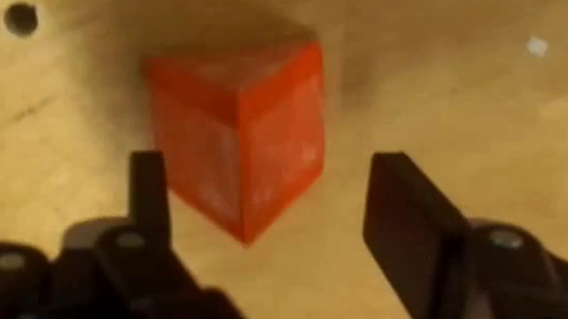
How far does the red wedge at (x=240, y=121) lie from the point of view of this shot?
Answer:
17.0 cm
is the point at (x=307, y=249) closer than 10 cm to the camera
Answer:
nope
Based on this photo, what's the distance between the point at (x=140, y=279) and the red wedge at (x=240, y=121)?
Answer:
6.6 cm
